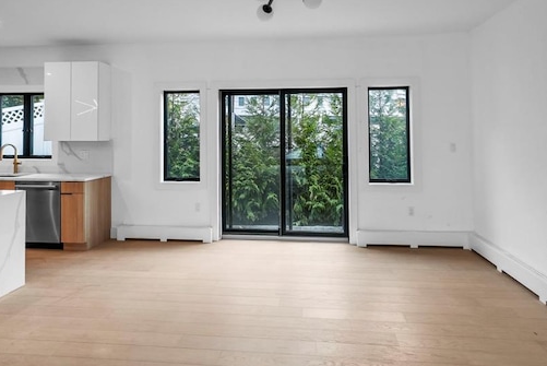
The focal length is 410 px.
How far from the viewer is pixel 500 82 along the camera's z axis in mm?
4130

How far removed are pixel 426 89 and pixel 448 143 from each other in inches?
28.1

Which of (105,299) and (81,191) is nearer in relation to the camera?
(105,299)

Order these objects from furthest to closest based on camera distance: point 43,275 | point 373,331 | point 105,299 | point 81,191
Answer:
point 81,191 → point 43,275 → point 105,299 → point 373,331

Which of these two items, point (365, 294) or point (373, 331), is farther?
point (365, 294)

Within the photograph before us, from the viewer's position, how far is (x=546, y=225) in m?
3.42

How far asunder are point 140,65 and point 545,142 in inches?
180

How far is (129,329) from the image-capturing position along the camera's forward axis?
9.03 feet

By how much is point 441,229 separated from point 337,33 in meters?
2.69

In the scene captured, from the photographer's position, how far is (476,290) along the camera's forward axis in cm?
357

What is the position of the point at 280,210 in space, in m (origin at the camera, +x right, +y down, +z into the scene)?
(0.08, 0.36, 5.47)

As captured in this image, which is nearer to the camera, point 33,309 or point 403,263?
point 33,309

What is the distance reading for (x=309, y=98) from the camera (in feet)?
17.6

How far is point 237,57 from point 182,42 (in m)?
0.72

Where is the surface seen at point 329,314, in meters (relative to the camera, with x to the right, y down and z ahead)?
(0.40, 0.94, 3.02)

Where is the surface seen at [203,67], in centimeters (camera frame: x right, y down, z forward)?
(-91, -150, 531)

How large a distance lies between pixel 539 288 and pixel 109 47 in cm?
542

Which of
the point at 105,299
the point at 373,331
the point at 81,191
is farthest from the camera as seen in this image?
the point at 81,191

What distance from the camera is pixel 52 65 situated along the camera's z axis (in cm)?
508

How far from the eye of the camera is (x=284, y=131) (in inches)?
212

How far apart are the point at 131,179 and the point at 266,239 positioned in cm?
196

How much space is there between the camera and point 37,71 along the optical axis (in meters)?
5.47

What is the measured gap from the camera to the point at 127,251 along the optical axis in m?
4.82
